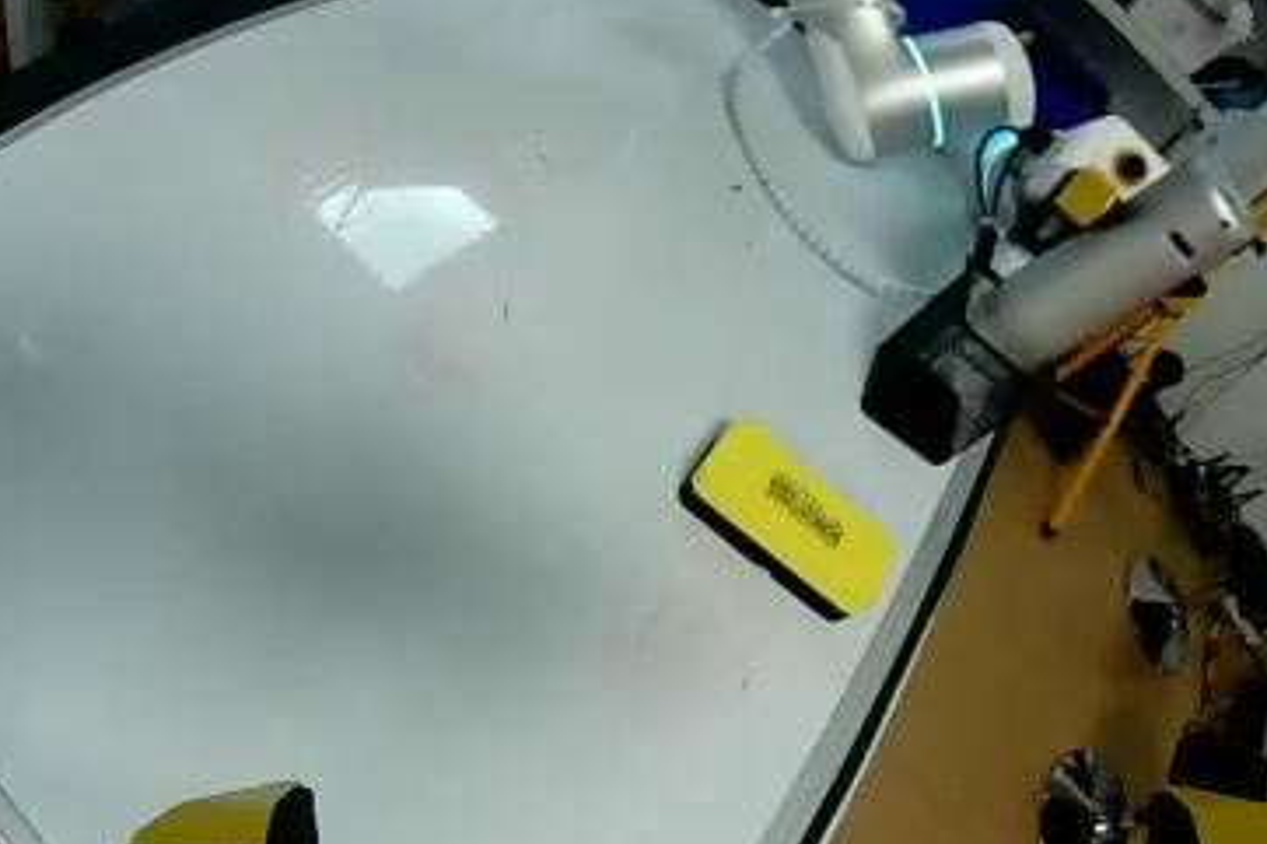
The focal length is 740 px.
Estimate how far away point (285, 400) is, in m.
0.28
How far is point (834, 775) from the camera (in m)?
0.34
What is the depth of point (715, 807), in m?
0.30
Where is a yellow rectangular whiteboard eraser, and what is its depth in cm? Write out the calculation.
Position in the image: (757, 492)
Endpoints: (708, 453), (878, 594)
Size in the image = sqrt((878 - 708)^2 + (594 - 453)^2) = 221 px
Real size ≈ 11.1 cm
Distance = focal length * real size / size in the image = 740 * 11.1 / 221 = 37.2 cm
